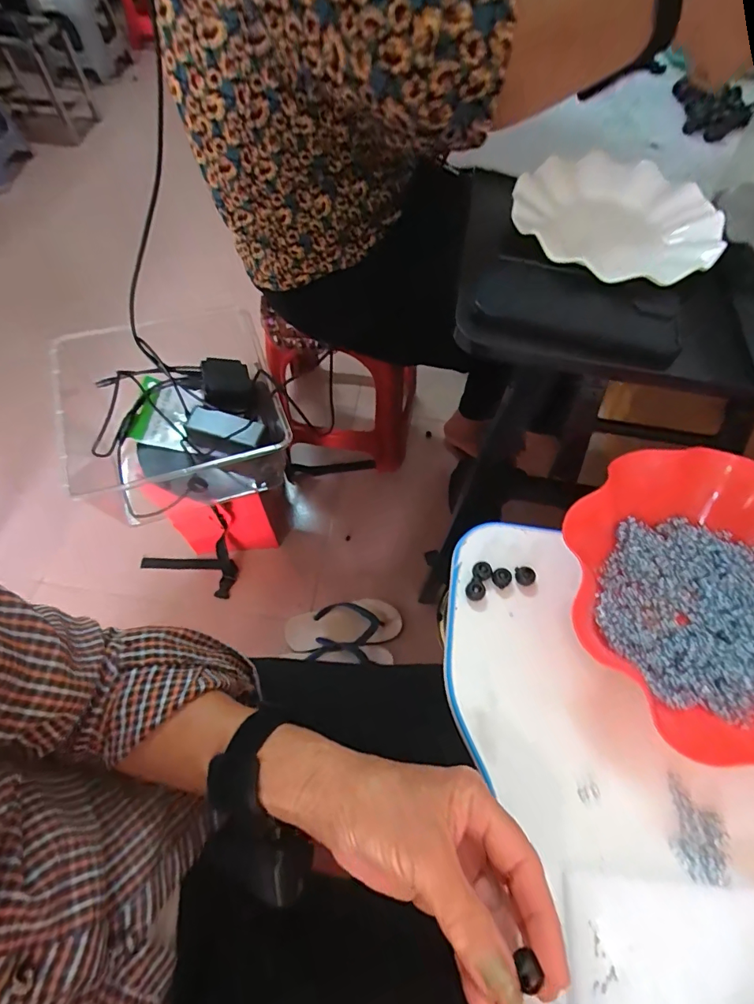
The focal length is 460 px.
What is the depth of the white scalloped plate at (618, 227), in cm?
42.2
